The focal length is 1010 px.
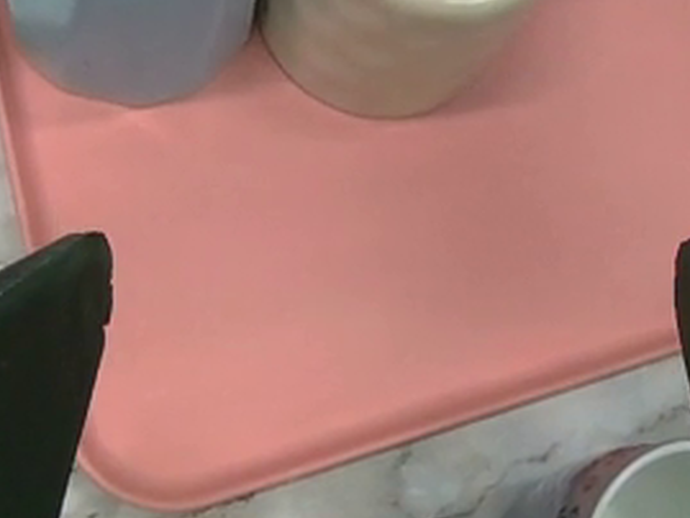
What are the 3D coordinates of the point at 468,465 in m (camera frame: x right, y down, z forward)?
(0.041, 0.067, 0.339)

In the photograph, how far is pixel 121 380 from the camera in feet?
1.049

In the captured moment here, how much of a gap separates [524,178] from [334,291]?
0.082 meters

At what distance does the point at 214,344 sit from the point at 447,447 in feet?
0.274

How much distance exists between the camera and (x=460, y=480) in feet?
1.108

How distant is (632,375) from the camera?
14.05 inches

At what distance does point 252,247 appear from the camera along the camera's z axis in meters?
0.336

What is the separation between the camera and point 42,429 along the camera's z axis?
0.432ft

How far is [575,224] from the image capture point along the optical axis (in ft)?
1.184

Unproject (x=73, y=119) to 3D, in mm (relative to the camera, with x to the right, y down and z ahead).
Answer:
(-88, -46, 331)

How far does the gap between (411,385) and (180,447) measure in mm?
76

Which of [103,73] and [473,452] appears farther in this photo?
[473,452]

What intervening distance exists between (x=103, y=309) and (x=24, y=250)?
18.0 centimetres

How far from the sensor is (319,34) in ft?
1.025

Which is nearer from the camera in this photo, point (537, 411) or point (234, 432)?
point (234, 432)

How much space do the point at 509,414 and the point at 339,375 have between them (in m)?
0.060

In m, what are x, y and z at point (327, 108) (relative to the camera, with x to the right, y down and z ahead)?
(-0.006, -0.053, 0.350)

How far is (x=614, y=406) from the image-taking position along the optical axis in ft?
1.159

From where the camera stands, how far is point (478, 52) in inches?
12.09

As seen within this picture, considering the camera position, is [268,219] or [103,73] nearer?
[103,73]

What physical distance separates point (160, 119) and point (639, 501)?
0.654 ft
